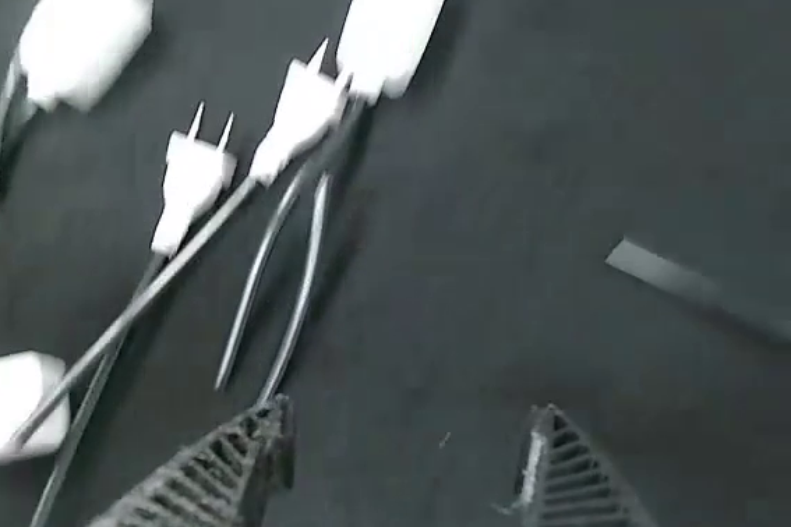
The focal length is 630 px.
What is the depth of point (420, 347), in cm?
20.9
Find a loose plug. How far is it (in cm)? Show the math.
Location: (193, 174)
Edges: (165, 176), (229, 186)
Span in pixels = √((229 - 165)² + (186 - 176)²) = 65 px
Actual span ≈ 2.3 cm
Depth = focal length · actual span / span in pixels = 630 · 2.3 / 65 = 22.3 cm
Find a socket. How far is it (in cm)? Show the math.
Location: (387, 28)
Edges: (345, 24), (425, 50)
Span in pixels = √((425 - 345)² + (50 - 24)²) = 84 px
Actual span ≈ 3.0 cm
Depth = focal length · actual span / span in pixels = 630 · 3.0 / 84 = 22.5 cm
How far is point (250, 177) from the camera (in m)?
0.22
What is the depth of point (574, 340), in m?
0.20
